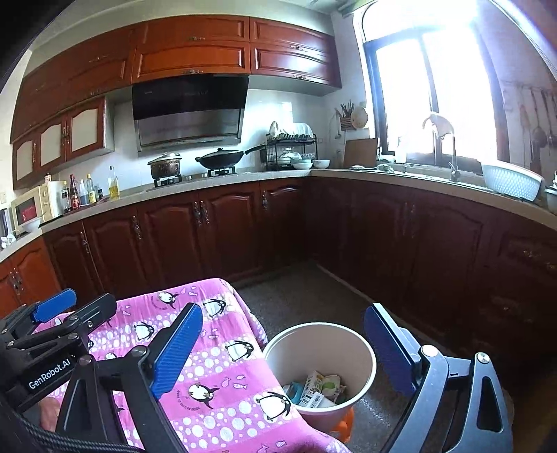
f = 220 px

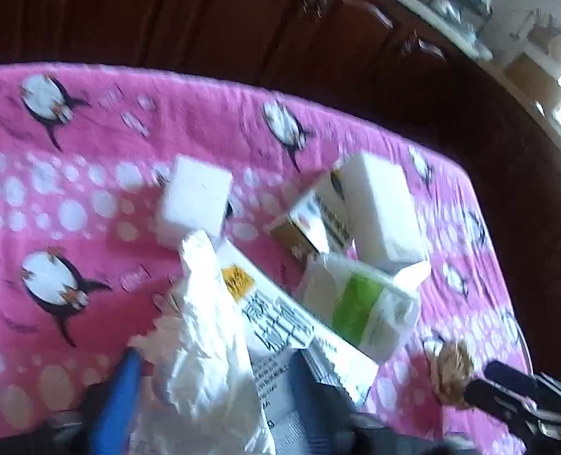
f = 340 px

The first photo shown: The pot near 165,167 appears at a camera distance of 1.27 meters.
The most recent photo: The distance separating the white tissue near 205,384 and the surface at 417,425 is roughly 0.20 meters.
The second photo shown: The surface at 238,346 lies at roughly 0.12 meters from the camera.
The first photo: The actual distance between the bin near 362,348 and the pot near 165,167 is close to 1.46 meters.
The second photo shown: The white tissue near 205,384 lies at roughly 0.10 meters from the camera.
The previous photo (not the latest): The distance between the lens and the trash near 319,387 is 0.50 meters.
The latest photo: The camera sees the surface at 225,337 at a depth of 0.12 meters.
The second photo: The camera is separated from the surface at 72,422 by 0.06 meters.
